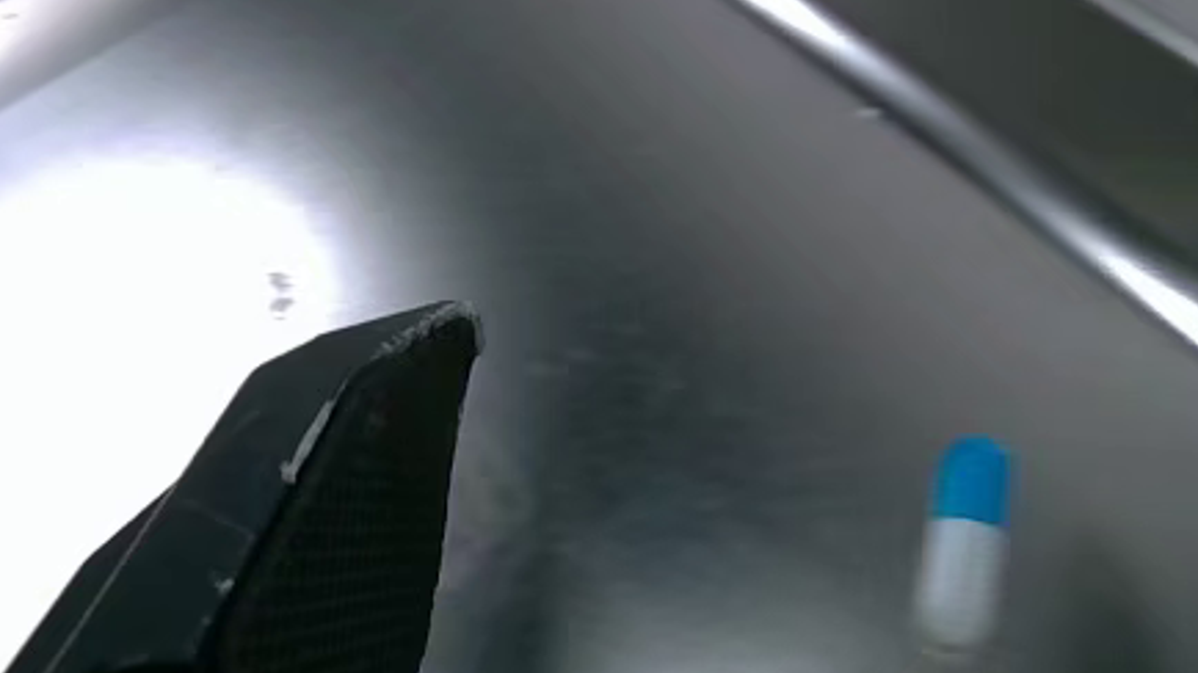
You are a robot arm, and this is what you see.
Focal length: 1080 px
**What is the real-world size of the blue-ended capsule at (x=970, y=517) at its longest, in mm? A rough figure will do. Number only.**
24

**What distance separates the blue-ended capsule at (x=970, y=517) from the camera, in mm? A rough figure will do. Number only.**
117

